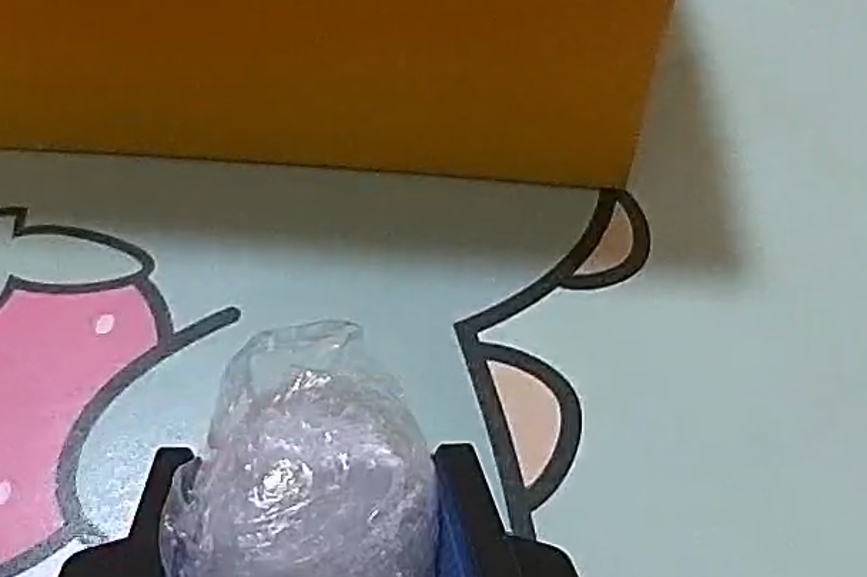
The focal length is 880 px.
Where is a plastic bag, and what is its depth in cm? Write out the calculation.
Pixel: (300, 542)
Opposite edges: (173, 490), (434, 490)
Size in the image = 434 − 173 = 261 px
True size ≈ 3.1 cm
Distance from the camera = focal length × true size / size in the image = 880 × 3.1 / 261 = 10.5 cm
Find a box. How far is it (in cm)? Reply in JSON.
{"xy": [474, 22], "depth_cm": 13.6}
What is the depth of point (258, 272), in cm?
16.0
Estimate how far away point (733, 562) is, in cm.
11.7
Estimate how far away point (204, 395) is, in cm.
14.4
